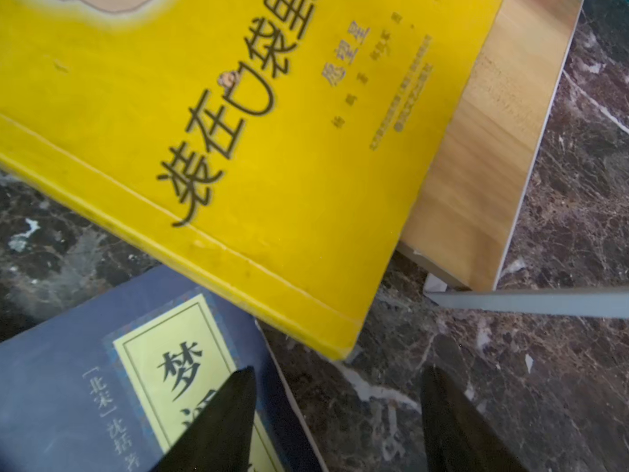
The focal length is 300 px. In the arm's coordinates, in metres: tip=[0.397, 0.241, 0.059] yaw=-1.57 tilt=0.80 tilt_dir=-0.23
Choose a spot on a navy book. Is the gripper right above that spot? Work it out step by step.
Navy book: pixel (51, 400)
Where the gripper would land: (310, 366)
Error right in the picture ~ -0.085 m
Error up in the picture ~ -0.003 m
Picture right, in the arm's axes = (cos(yaw), sin(yaw)) = (cos(-1.57), sin(-1.57)) = (0.001, -1.000)
Picture up, in the arm's axes = (-sin(yaw), cos(yaw)) = (1.000, 0.001)
Move = error right * picture right + error up * picture up = -0.085 * (0.001, -1.000) + (-0.003) * (1.000, 0.001) = (-0.003, 0.085) m
New position = tip + move = (0.397, 0.241) + (-0.003, 0.085) = (0.394, 0.326) m
Length of the move = sqrt((-0.003)**2 + 0.085**2) = 0.085 m
Lined up (within 0.02 m)? 0.085 >= 0.02, so no
